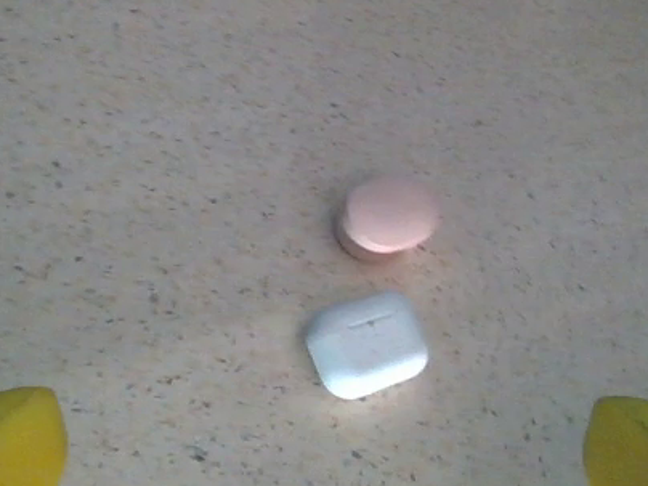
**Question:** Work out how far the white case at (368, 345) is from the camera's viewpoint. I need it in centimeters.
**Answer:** 29.8 centimeters

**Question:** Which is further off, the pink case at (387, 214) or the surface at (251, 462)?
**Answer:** the pink case at (387, 214)

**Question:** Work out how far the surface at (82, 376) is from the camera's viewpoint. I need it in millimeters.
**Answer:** 267 millimeters

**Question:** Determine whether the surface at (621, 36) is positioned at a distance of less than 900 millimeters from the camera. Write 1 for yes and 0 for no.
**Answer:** 1

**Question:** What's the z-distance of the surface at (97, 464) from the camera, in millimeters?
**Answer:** 254 millimeters

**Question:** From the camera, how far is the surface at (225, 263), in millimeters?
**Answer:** 314 millimeters

